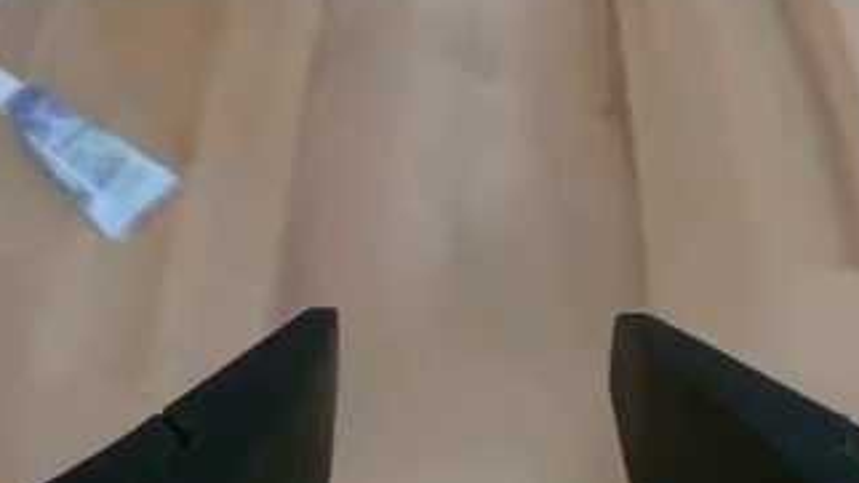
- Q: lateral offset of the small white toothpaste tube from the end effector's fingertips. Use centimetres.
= 13.4 to the left
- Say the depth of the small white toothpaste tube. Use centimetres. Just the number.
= 36.0
